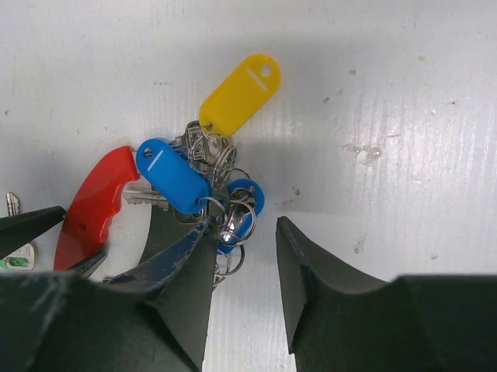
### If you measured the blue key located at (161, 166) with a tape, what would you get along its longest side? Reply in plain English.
It comes to about 4.8cm.

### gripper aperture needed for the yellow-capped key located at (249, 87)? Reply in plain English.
That'd be about 2.2cm.

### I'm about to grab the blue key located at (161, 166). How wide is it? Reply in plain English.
I'd estimate 2.2cm.

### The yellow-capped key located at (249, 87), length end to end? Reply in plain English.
I'd put the yellow-capped key located at (249, 87) at 4.8cm.

